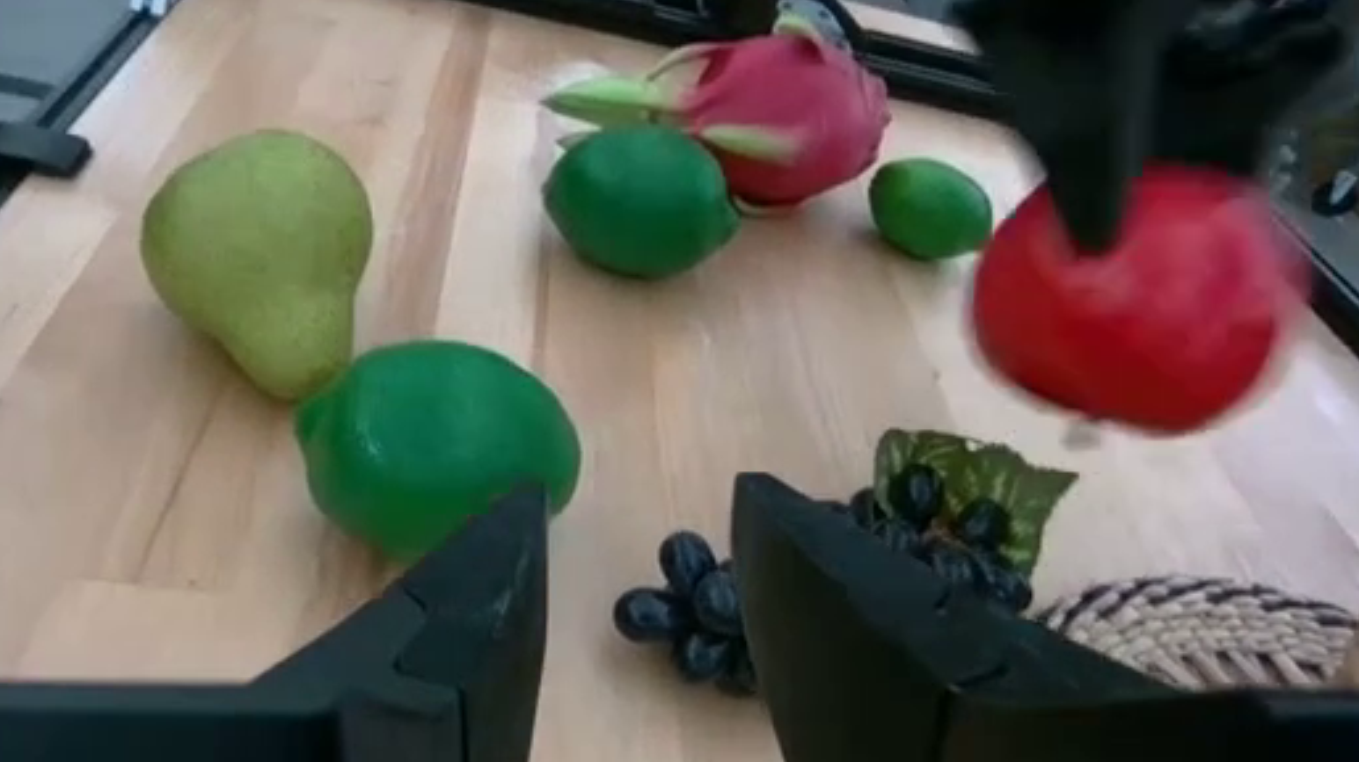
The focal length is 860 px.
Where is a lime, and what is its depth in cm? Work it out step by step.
Pixel: (930, 206)
Opposite edges: (872, 209), (990, 209)
Apparent span = 990 − 872 = 118 px
Physical span ≈ 5.9 cm
Depth = focal length × physical span / apparent span = 860 × 5.9 / 118 = 43.0 cm
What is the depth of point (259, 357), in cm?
28.8
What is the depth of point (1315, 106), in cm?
25.7
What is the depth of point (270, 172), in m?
0.284
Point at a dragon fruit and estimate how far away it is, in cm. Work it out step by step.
Pixel: (777, 104)
Opposite edges: (700, 46), (747, 210)
Apparent span = √((747 − 700)² + (210 − 46)²) = 171 px
Physical span ≈ 8.9 cm
Depth = focal length × physical span / apparent span = 860 × 8.9 / 171 = 44.8 cm
